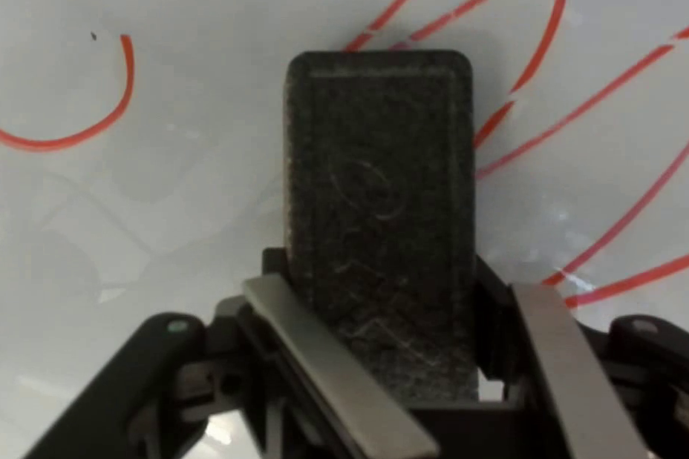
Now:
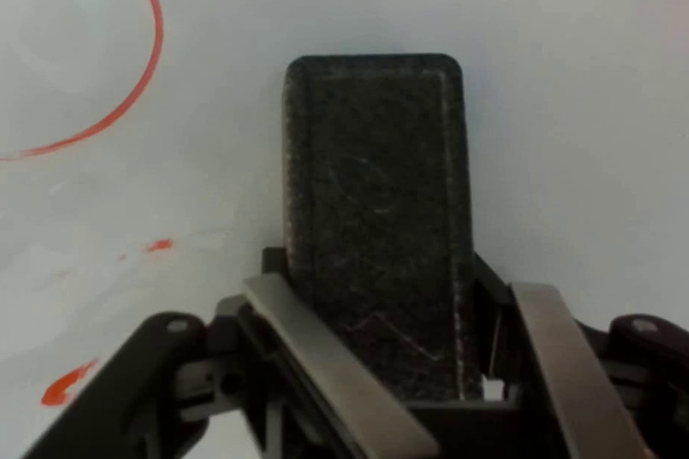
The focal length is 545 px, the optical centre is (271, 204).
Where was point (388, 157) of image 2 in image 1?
moved
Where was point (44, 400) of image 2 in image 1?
hidden
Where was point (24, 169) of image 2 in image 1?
out of view
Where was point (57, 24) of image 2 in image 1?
out of view
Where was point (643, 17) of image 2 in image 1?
out of view
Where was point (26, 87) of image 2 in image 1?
out of view
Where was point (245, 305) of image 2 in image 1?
on the gripper
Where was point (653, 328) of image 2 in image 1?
on the gripper
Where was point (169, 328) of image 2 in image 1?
on the gripper
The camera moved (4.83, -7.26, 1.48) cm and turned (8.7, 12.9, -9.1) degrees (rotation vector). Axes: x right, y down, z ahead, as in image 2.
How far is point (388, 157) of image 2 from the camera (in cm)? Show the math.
Match in image 1: it moved, so can't triangulate
Estimated depth: about 14.1 cm
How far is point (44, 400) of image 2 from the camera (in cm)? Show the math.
Match in image 1: hidden, so can't triangulate
Estimated depth: about 16.7 cm
